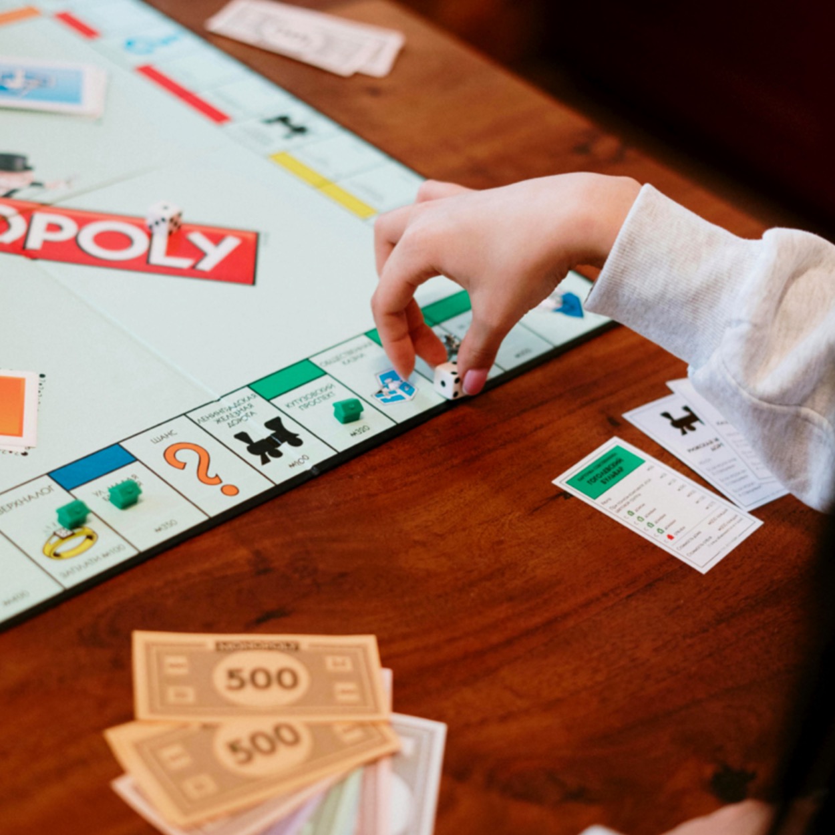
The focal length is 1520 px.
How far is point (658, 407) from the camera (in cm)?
76.7
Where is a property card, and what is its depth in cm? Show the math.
Location: (658, 504)
Edges: (575, 464), (739, 543)
Size in the image = sqrt((739 - 575)**2 + (543 - 464)**2) = 182 px
True size ~ 8.5 cm
Distance = focal length * true size / size in the image = 1520 * 8.5 / 182 = 71.0 cm
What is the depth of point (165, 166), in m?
0.900
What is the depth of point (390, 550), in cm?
66.9
